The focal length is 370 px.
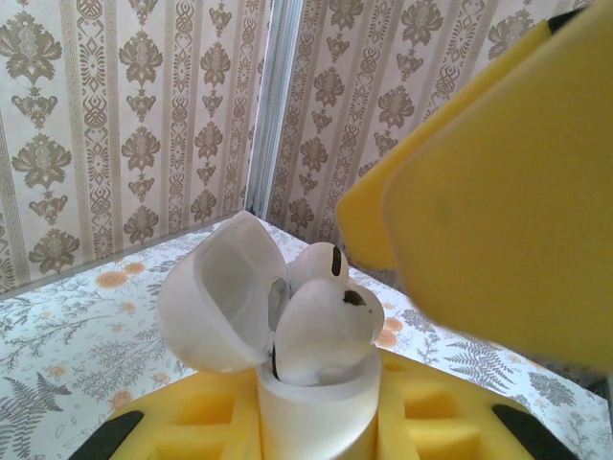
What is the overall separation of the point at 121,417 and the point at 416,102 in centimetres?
65.3

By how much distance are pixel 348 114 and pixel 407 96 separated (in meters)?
0.12

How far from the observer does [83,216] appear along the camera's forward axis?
1.829ft

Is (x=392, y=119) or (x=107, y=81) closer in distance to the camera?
(x=107, y=81)

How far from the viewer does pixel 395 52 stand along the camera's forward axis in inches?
24.65

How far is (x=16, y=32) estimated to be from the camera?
40.7 cm

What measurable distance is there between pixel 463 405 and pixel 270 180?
2.633 ft

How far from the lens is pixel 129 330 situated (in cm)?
47.0

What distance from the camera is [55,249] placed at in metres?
0.54

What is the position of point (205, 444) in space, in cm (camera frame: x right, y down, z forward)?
(-1.7, 3.5, 6.1)

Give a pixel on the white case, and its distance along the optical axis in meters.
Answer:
[311,407], 0.060 meters

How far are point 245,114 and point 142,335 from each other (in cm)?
47.2

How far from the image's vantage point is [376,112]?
67.2 centimetres

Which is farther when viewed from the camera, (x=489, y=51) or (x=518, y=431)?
(x=489, y=51)

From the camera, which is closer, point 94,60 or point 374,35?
point 94,60

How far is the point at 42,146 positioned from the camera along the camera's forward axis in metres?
0.47

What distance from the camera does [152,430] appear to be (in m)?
0.06

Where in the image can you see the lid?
[215,307]

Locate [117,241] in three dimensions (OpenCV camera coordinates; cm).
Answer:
(-32.4, 1.9, 62.6)
